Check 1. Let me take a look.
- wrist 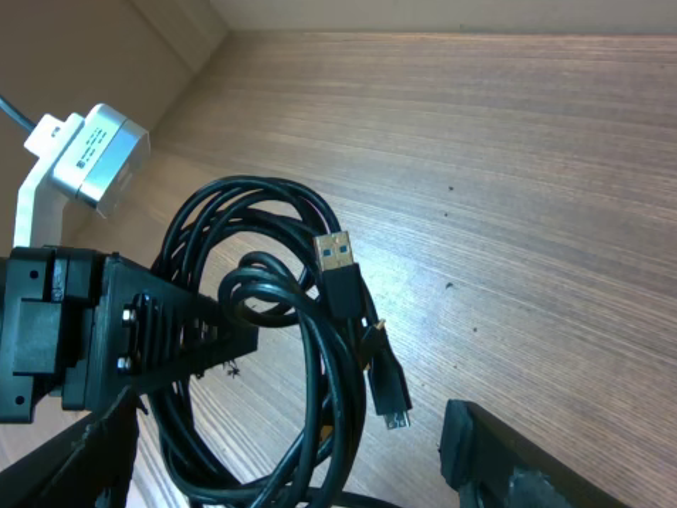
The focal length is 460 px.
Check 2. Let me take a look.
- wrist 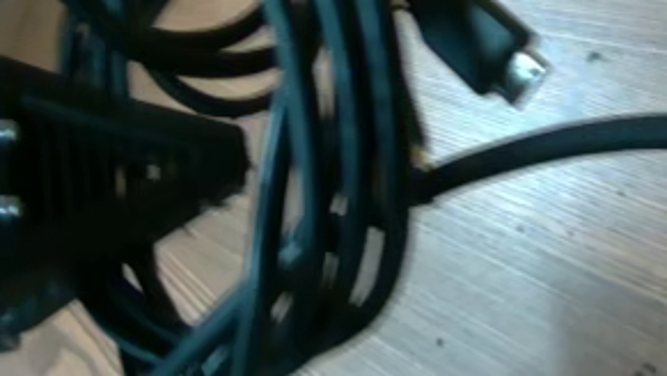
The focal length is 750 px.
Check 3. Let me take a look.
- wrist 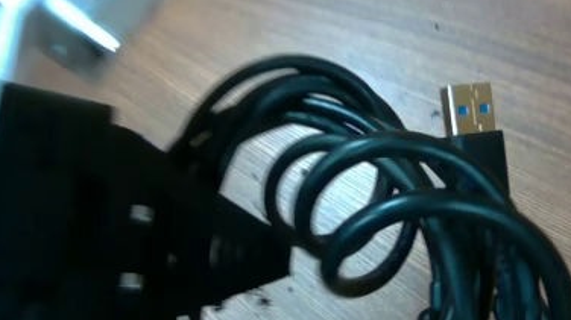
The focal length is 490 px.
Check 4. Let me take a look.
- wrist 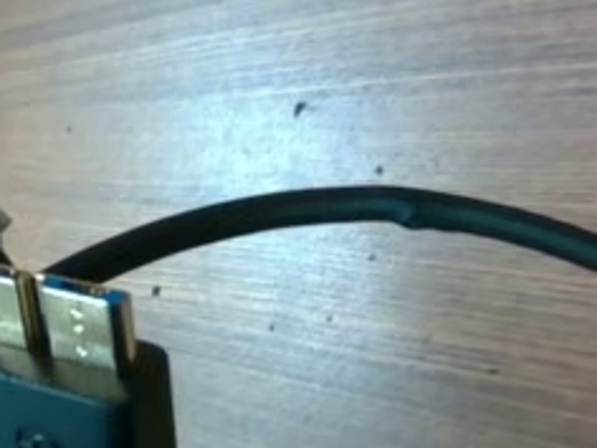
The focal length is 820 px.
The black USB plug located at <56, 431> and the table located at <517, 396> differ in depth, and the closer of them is the black USB plug.
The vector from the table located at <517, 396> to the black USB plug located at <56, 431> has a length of 24.5 cm.
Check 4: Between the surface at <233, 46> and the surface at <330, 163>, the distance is 7.7 cm.
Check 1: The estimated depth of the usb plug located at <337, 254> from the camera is 16.5 cm.
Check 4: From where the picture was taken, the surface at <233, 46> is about 37.8 cm away.
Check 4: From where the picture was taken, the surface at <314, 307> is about 33.9 cm away.
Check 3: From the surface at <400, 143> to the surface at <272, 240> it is 6.8 cm.
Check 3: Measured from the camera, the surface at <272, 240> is 18.3 cm away.
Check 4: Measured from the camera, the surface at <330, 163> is 34.5 cm away.
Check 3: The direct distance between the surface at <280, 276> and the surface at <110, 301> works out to 6.6 cm.
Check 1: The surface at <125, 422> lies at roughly 8.5 cm from the camera.
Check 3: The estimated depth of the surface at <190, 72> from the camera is 49.0 cm.
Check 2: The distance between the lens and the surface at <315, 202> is 13.0 cm.
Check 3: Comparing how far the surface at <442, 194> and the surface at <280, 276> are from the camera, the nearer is the surface at <442, 194>.
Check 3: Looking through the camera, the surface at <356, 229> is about 13.5 cm away.
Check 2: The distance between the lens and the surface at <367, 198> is 13.1 cm.
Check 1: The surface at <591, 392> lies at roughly 32.5 cm from the camera.
